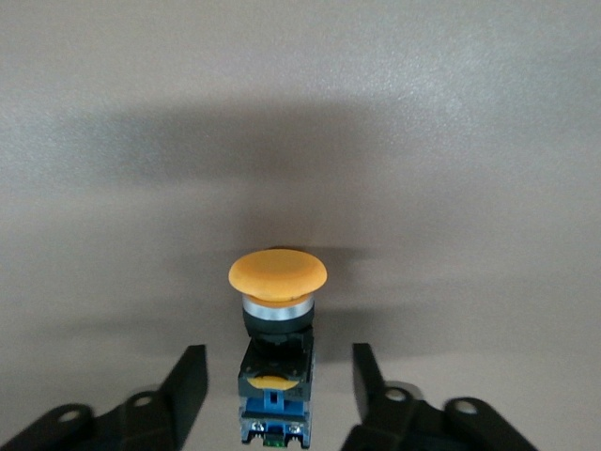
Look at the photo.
Now find how far the point at 84,132 is from the point at 255,28. Use mm. Just about 86 millimetres.
Quick one: depth of the button near 277,282 (mm)? 140 millimetres.
Is the point at 84,132 less than 200 millimetres out from the lens? Yes
